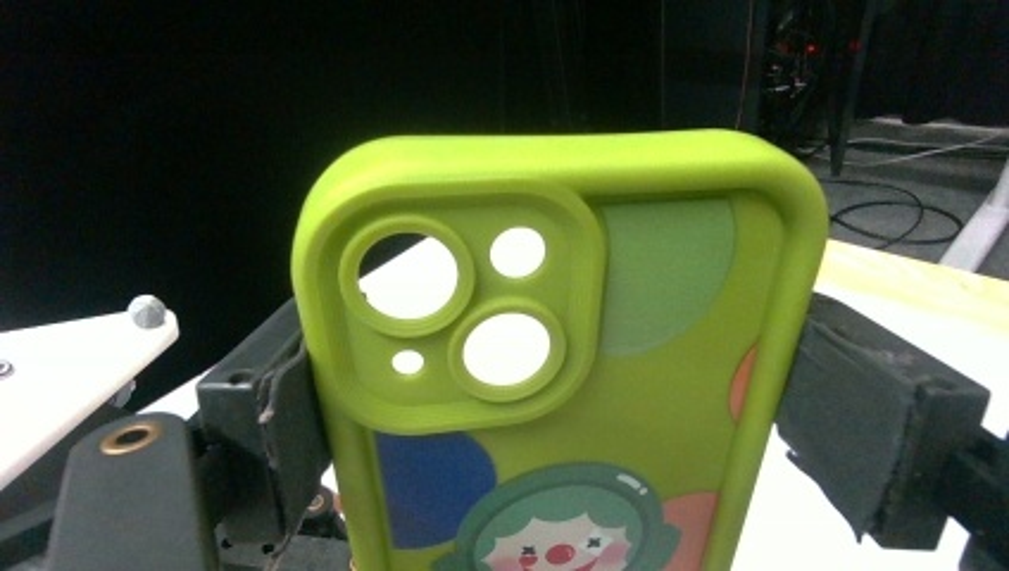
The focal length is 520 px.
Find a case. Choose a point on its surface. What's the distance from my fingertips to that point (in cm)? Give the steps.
Where the fingertips would meet: pixel (544, 314), depth: about 11.2 cm
Case: pixel (665, 358), depth: about 7.9 cm
Ahead = object depth - fingertip depth = 7.9 - 11.2 = -3.3 cm
Right of the fingertips: about 1.6 cm
Down from the fingertips: about 0.5 cm
Straight-line distance = sqrt(ahead^2 + right^2 + down^2) = sqrt((-3.3)^2 + 1.6^2 + 0.5^2) = 3.7 cm
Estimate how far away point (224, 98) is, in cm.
90.3
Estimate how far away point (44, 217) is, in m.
0.778
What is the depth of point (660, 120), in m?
1.468
